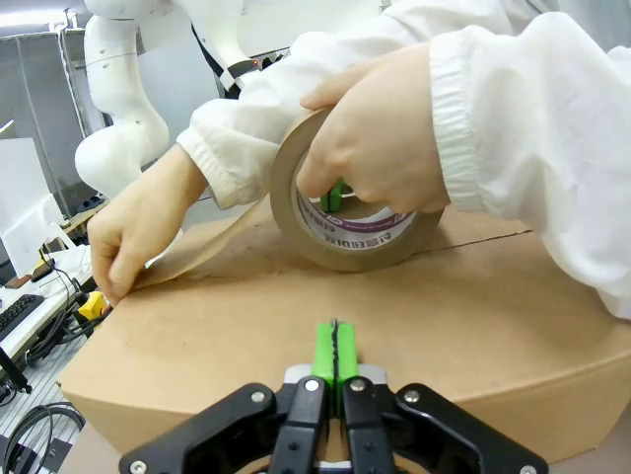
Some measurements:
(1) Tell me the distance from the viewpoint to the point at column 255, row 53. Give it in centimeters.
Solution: About 354.9 centimeters
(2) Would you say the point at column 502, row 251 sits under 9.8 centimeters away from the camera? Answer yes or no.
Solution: No
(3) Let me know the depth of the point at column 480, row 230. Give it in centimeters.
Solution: About 23.9 centimeters
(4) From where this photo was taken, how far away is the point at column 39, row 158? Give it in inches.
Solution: About 93.9 inches
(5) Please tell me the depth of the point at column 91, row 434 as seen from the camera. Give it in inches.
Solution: About 10.2 inches
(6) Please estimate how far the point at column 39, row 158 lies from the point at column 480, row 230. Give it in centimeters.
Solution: About 343.9 centimeters
